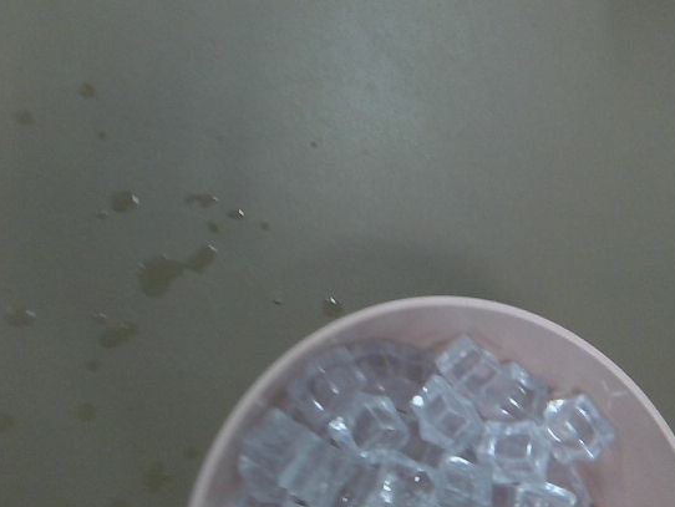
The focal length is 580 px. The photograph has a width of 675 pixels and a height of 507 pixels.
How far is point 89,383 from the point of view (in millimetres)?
292

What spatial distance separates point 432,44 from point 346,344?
22.2cm

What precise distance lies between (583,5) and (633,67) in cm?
5.4

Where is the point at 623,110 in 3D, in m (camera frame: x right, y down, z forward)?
(0.186, -0.093, 0.376)

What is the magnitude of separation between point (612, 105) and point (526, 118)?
62 millimetres

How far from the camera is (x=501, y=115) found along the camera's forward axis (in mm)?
363

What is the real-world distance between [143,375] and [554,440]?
20.0 centimetres

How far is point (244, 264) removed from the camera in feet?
1.043

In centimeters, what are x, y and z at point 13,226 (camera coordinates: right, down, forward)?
(-17.3, -1.5, 30.6)

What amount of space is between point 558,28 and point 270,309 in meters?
0.267

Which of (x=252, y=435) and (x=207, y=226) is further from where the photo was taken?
(x=207, y=226)

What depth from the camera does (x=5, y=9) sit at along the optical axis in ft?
1.097

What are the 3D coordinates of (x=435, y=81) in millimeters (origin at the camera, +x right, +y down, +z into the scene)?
(61, -108, 362)

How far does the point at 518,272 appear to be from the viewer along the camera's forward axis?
1.111 ft

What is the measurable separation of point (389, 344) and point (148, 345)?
0.131m

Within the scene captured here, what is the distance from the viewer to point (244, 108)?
340 mm

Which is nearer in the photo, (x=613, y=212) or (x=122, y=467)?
(x=122, y=467)

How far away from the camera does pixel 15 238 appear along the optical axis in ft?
0.999

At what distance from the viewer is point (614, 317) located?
34.0 centimetres

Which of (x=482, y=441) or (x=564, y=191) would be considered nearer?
(x=482, y=441)

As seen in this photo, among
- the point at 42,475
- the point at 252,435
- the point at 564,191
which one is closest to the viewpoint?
the point at 252,435

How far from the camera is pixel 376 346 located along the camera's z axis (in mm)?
250

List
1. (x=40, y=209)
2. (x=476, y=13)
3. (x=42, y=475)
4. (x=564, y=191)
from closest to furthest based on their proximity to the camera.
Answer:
(x=42, y=475)
(x=40, y=209)
(x=564, y=191)
(x=476, y=13)
